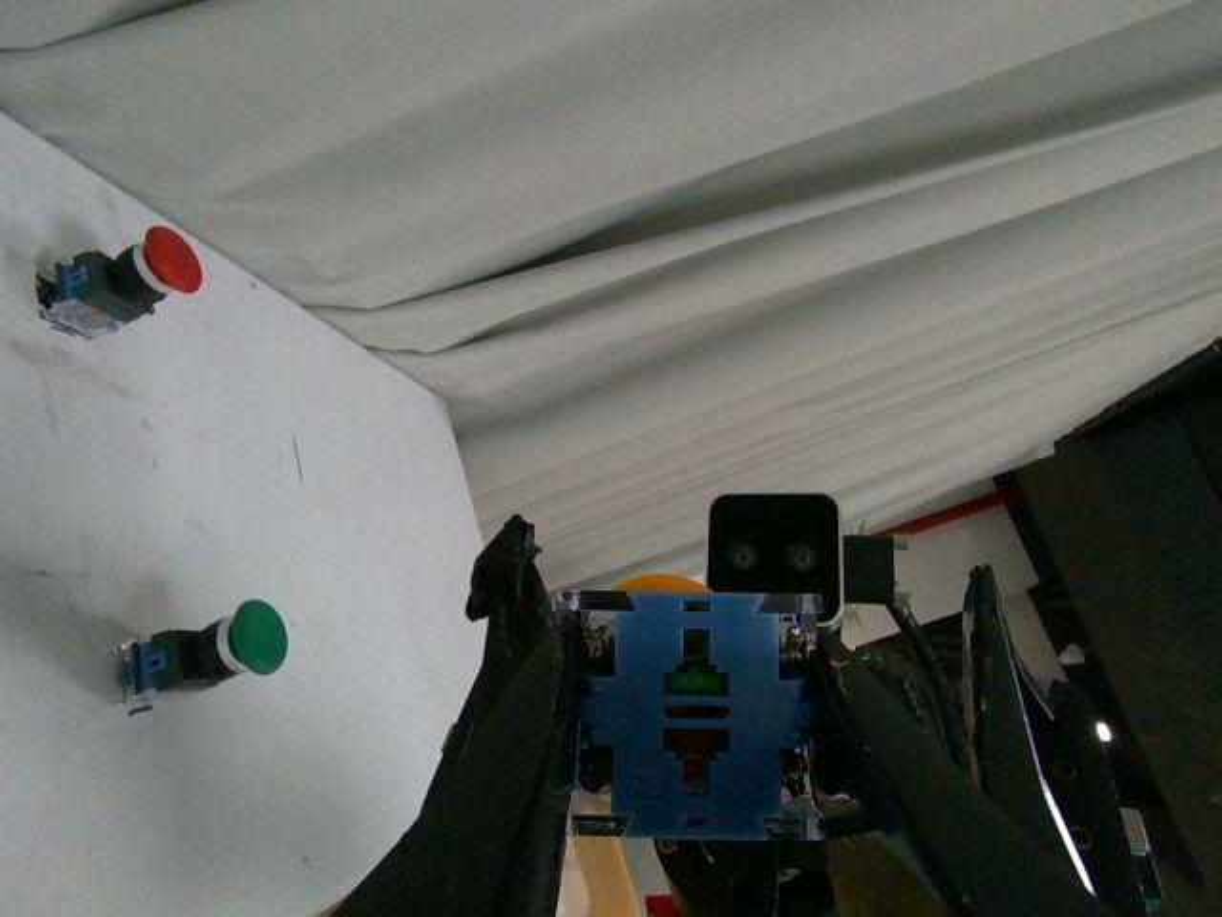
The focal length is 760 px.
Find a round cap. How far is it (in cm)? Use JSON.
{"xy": [256, 631], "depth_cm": 37.9}
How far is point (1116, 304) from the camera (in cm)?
117.3
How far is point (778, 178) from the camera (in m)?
0.67
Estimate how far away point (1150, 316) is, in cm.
128.7
